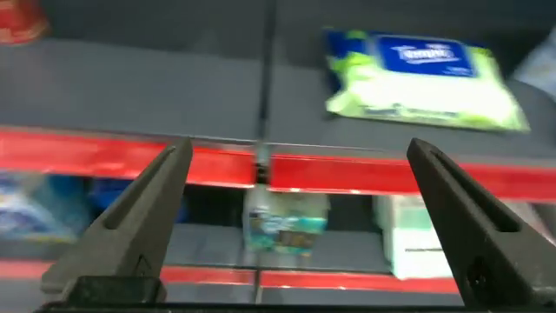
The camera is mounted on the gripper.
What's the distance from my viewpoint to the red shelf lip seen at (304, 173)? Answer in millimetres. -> Looks like 275 mm.
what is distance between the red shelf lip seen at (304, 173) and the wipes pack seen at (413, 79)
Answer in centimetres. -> Looks like 14.3 cm.
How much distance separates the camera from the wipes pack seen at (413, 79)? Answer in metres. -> It's 0.280 m away.
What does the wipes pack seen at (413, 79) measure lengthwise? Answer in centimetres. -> I'd say 18.0 cm.
